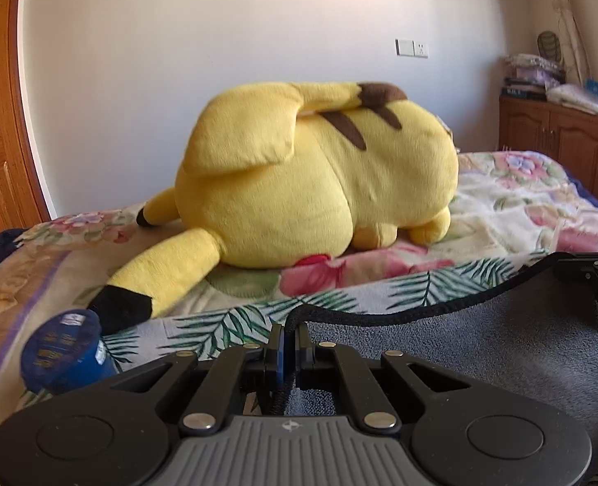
- How far is the spot at 536,258 from me, looking through this camera in mm?
- It's about 285 millimetres away.
- How far is the spot at 351,30 from me, looking through this camera in mm?
- It's about 1116 millimetres away.
- How far is the spot at 422,384 from me, looking through this camera in mm?
- It's about 71 millimetres away.
- How far is the spot at 285,58 from me, looking through this camera in mm?
- It's about 1145 millimetres away.
- How far is the spot at 444,31 from me, looking through this camera in mm?
- It's about 1132 millimetres away.
- How far is the spot at 513,210 from me, looking through this camera in mm?
- It's about 457 millimetres away.
- what depth is the spot at 325,373 at
Use mm.
- Approximately 95 millimetres.
